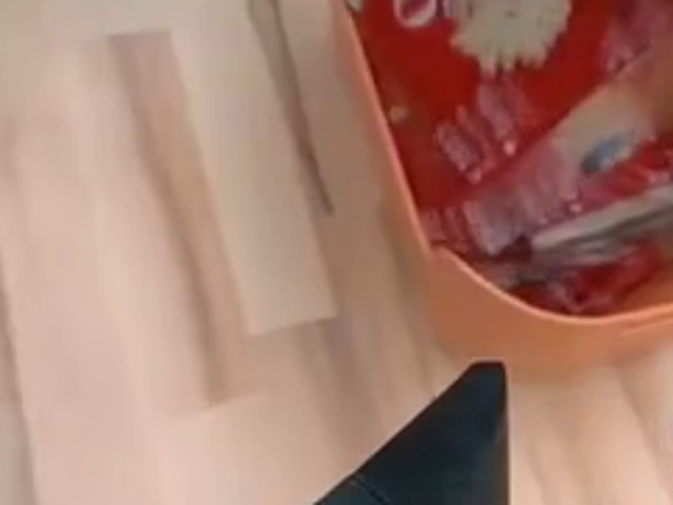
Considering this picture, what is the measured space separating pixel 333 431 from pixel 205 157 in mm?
148

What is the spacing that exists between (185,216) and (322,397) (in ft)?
0.353

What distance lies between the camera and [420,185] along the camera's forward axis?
382 mm

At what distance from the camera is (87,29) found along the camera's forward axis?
1.585 feet

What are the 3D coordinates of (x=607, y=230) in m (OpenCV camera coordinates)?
(0.128, -0.011, 0.413)

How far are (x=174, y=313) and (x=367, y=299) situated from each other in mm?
85

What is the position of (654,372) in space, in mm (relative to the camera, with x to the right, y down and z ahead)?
(154, 59, 419)

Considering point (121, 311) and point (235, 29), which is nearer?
point (121, 311)

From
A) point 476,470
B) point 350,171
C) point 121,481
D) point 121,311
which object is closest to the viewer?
point 476,470

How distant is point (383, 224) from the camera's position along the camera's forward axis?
0.445 m

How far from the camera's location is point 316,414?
0.403 metres

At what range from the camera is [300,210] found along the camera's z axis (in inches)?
17.57

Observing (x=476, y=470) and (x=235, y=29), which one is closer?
(x=476, y=470)

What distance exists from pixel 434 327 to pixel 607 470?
0.102m

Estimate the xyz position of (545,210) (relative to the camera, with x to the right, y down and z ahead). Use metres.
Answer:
(0.094, -0.019, 0.395)

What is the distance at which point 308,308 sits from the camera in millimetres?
424

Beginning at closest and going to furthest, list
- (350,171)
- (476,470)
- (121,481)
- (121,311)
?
(476,470)
(121,481)
(121,311)
(350,171)

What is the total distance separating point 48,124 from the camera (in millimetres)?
458

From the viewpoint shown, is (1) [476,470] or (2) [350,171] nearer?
(1) [476,470]

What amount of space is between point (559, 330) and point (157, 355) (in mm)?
182

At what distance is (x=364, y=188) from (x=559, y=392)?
0.138 metres

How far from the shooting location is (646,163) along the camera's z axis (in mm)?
413

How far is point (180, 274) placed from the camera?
42.8 cm
